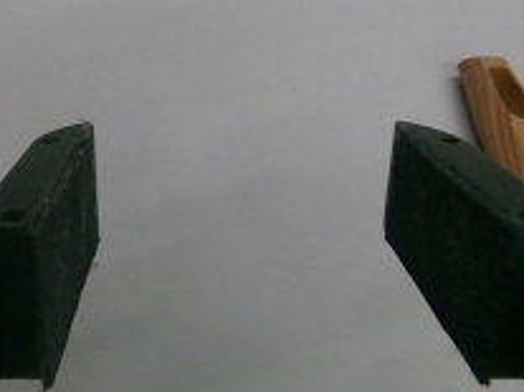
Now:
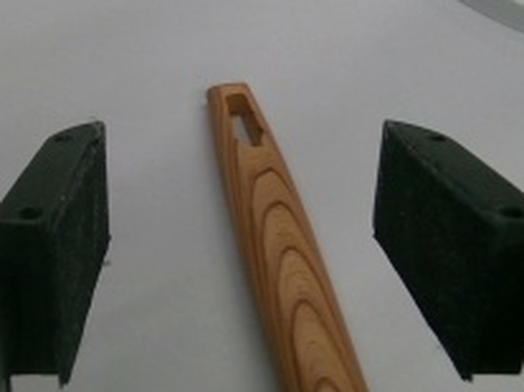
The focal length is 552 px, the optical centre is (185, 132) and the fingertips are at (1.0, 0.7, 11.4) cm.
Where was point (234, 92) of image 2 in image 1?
[495, 65]
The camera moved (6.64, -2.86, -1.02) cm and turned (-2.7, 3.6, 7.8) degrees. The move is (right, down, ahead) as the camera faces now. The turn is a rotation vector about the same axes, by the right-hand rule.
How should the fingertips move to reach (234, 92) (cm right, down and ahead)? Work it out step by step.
In image 1: (495, 65)
Lens distortion: small
With the camera's turn undone = (495, 65) rotated by (2.7, -3.6, -7.8) degrees = (440, 3)
Disparity in x = 440 - 234 = 206 px
Pixels from centre = 440 - 185 = 255 px
Depth = (focal length * move right - pixels from centre * move ahead) / disparity = (552 * 6.64 - 255 * (-1.02)) / 206 = (3665.28 - (-260.1)) / 206 = 3925.38 / 206 = 19.1 cm
Right of the camera = (x - centre x) * depth / focal length = (234 - 185) * 19.1 / 552 = 1.7 cm
Down from the camera = (y - centre y) * depth / focal length = (92 - 132) * 19.1 / 552 = -1.4 cm
Offset = (right, down, depth) - fingertips = (1.7, -1.4, 19.1) - (1.0, 0.7, 11.4) = (0.7, -2.1, 7.7) cm
Between the fingers? no
